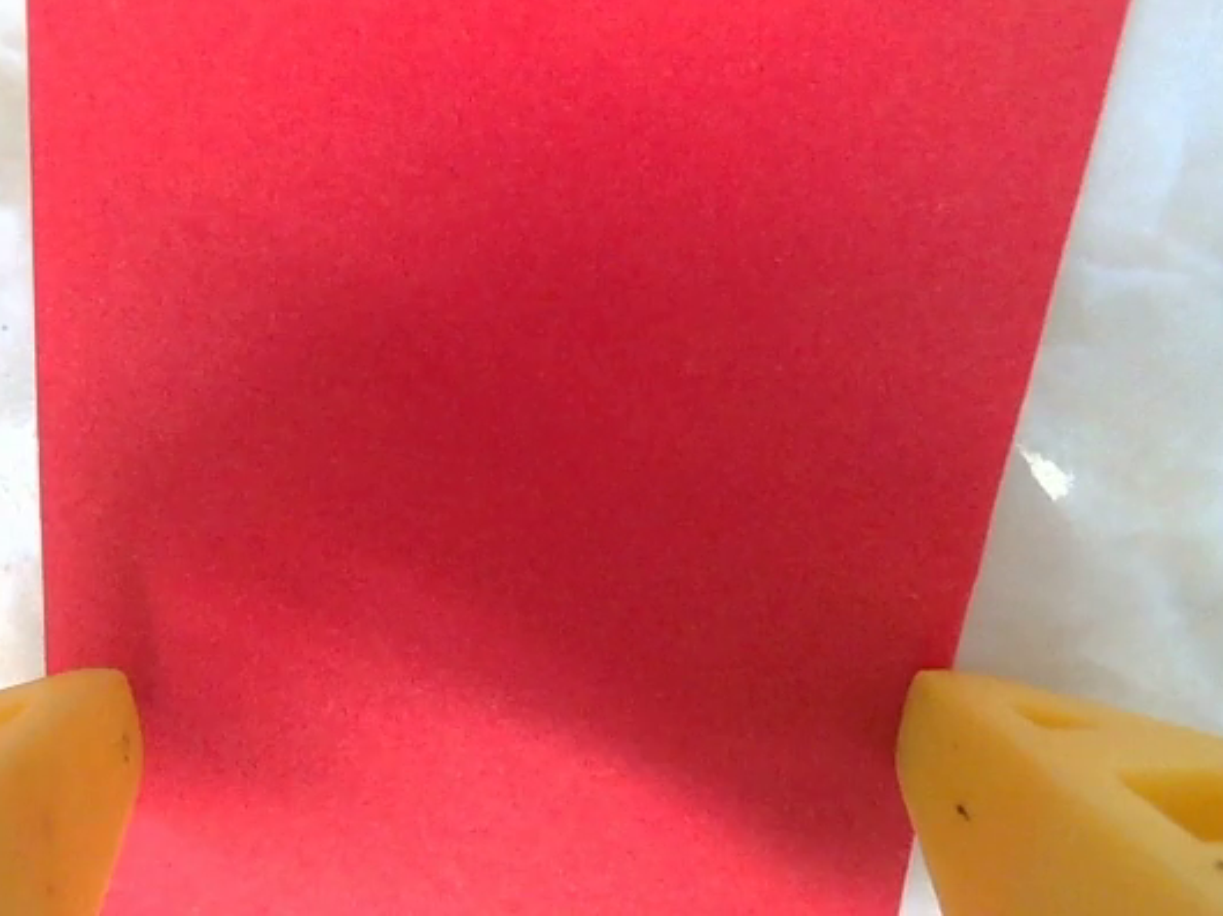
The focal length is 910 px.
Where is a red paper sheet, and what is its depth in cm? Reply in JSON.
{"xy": [553, 197], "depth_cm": 8.4}
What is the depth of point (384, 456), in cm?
9.1
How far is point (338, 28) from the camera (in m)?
0.08
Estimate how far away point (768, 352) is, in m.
0.09
